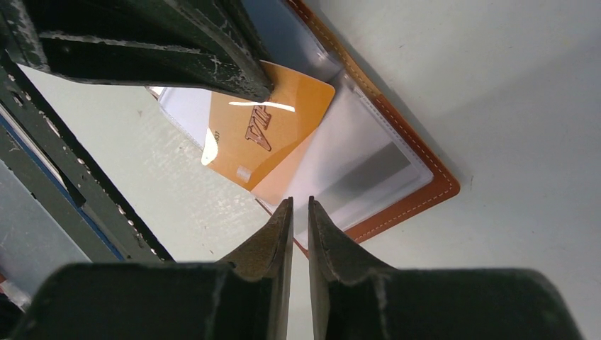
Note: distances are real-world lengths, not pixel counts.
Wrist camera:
<question>Tell me the distance between the point at (55, 217) and the point at (297, 103).</question>
<answer>332 mm</answer>
<question>From this vantage point, how far off is the point at (475, 40)?</question>
<answer>113 mm</answer>
<question>Depth reading at the point at (40, 117)?</question>
<answer>253 mm</answer>
<question>Next, the distance between the point at (585, 266) and the point at (62, 224).</question>
<answer>429 mm</answer>
<question>camera to the point at (585, 266) distance pls</question>
<answer>135 mm</answer>
<question>In terms of depth, which comes first from the camera: the point at (305, 295) or the point at (297, 103)?</question>
<answer>The point at (297, 103)</answer>
<question>From this vantage point, how far off is the point at (55, 217)?</question>
<answer>323 mm</answer>
<question>How far does the point at (475, 40) sit from the point at (40, 117)?</question>
<answer>317 mm</answer>
